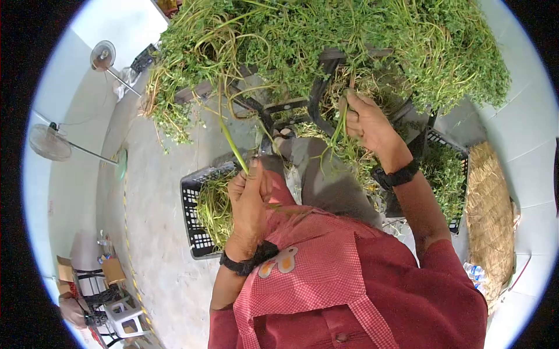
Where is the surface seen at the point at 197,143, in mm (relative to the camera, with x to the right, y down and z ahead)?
(-754, -261, 1204)

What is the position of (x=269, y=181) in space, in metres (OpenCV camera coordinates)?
(-0.041, 0.006, 0.272)

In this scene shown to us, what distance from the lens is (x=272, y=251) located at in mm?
309

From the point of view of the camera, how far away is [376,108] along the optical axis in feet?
0.874

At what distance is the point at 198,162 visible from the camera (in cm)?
119.7

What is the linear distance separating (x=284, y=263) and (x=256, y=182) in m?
0.123

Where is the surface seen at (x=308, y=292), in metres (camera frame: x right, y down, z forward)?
(0.015, 0.139, 0.186)

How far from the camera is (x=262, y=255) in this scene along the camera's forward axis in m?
0.293

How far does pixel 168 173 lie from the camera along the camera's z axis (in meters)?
1.234

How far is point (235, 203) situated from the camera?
24.4 centimetres

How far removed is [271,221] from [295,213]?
0.062 m

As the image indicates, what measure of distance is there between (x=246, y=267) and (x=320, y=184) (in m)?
0.297

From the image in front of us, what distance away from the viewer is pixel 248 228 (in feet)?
0.773

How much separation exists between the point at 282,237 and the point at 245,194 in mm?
165

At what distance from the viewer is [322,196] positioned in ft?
1.557

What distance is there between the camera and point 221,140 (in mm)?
1219
